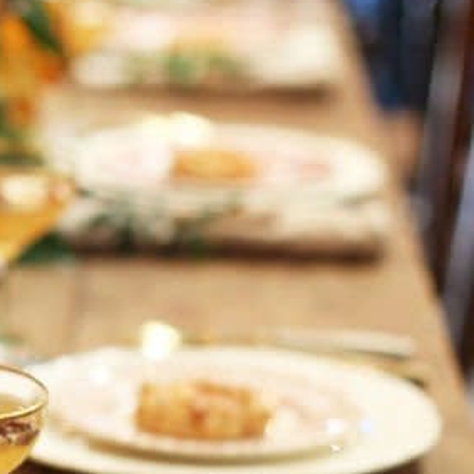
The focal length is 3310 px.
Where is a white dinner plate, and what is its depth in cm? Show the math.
Location: (357, 449)
Endpoints: (46, 422), (441, 422)
Size in the image = 441 − 46 = 395 px
True size ≈ 25.4 cm
Distance from the camera = focal length × true size ÷ size in the image = 3310 × 25.4 ÷ 395 = 212.8 cm
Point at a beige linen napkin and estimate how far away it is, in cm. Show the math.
Location: (233, 226)
Endpoints: (61, 226), (387, 230)
Size in the image = √((387 − 61)² + (230 − 226)²) = 326 px
True size ≈ 27.3 cm
Distance from the camera = focal length × true size ÷ size in the image = 3310 × 27.3 ÷ 326 = 277.2 cm
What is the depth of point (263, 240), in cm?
275.4
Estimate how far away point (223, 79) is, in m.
3.579
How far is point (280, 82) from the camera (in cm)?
356.0
